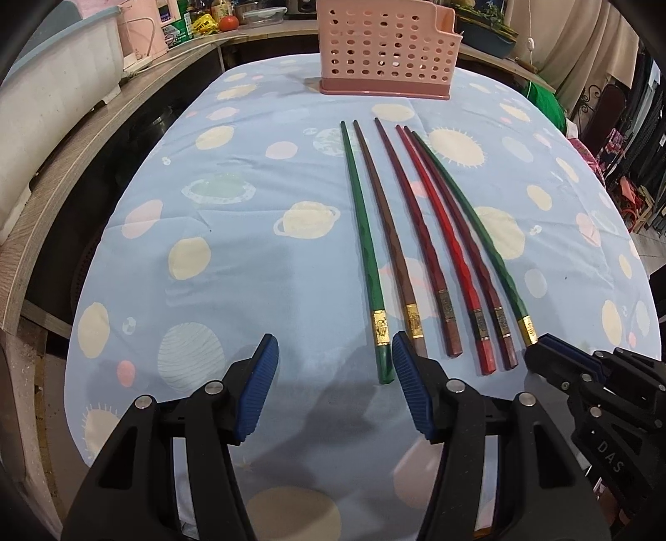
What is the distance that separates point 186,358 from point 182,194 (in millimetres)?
141

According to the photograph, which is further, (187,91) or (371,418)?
(187,91)

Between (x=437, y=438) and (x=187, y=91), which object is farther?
(x=187, y=91)

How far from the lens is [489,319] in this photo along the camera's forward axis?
0.138m

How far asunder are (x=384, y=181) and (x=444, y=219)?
0.057m

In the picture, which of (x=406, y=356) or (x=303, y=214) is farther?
(x=303, y=214)

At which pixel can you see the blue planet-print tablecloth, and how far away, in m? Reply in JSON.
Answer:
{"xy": [250, 258], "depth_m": 0.160}

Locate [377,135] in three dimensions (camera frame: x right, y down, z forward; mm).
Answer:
(43, -132, 225)

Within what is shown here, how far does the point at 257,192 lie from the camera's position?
18.8 centimetres

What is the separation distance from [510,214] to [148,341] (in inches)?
11.62

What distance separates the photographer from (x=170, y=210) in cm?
18.3

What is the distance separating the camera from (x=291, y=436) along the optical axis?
4.37 inches

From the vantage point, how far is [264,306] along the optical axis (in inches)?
5.71

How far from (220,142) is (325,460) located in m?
0.285

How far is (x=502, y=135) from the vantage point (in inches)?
9.46

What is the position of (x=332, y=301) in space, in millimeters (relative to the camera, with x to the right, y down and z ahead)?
(-1, 18, 146)

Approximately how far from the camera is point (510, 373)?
0.121m

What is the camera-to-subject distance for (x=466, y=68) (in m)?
0.588

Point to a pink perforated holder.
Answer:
(387, 50)

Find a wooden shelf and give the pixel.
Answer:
(83, 167)

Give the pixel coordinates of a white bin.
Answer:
(54, 83)
